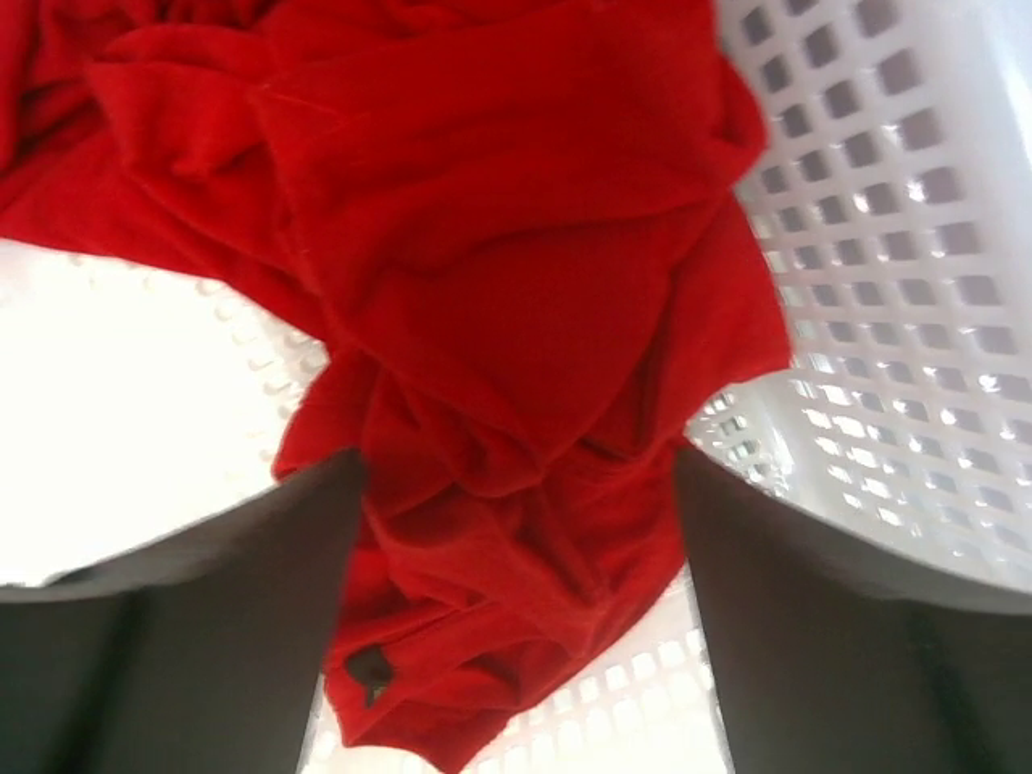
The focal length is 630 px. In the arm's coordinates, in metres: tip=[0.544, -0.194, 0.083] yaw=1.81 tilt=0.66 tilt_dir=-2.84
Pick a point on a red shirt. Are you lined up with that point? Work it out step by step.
Red shirt: pixel (516, 292)
Where the gripper would land if lowered vertically: (512, 469)
Offset right in the image ≈ 0.001 m
Offset up in the image ≈ 0.041 m
Image right, in the arm's axes = (cos(yaw), sin(yaw)) = (cos(1.81), sin(1.81)) = (-0.237, 0.972)
Image up, in the arm's axes = (-sin(yaw), cos(yaw)) = (-0.972, -0.237)
Move = offset right × image right + offset up × image up = 0.001 × (-0.237, 0.972) + 0.041 × (-0.972, -0.237) = (-0.040, -0.009) m
Goal = tip + move = (0.544, -0.194) + (-0.040, -0.009) = (0.504, -0.203) m
Distance to move = √((-0.040)² + (-0.009)²) = 0.041 m
Lined up (within 0.02 m)? 0.041 ≥ 0.02, so no
